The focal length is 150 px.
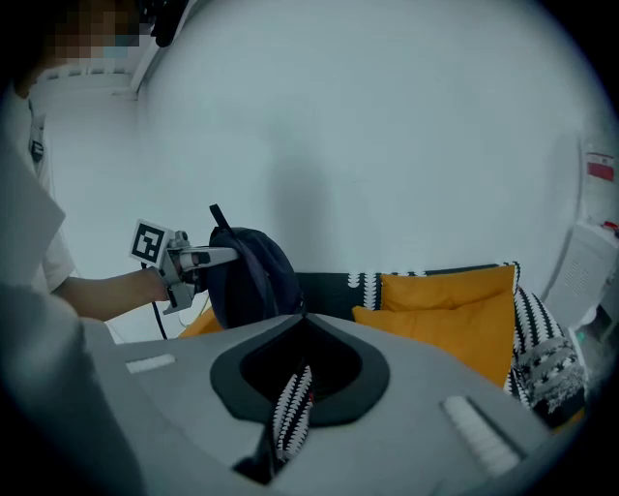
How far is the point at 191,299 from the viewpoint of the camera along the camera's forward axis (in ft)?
0.684

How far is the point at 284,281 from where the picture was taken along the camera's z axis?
308mm

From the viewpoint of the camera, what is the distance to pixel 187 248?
0.214 m

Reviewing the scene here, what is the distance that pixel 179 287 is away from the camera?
19.5 centimetres

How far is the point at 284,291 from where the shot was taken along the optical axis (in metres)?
0.309

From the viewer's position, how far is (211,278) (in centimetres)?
24.7

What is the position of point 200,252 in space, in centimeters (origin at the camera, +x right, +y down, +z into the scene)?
(-17.7, 1.3, 20.8)

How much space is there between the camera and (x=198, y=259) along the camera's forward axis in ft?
0.678

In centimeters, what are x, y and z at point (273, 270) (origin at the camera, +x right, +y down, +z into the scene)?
(-7.4, 5.5, 29.7)

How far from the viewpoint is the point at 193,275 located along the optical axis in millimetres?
224

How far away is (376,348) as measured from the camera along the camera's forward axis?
0.198 ft

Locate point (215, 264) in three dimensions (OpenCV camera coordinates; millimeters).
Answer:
(-168, 37, 235)
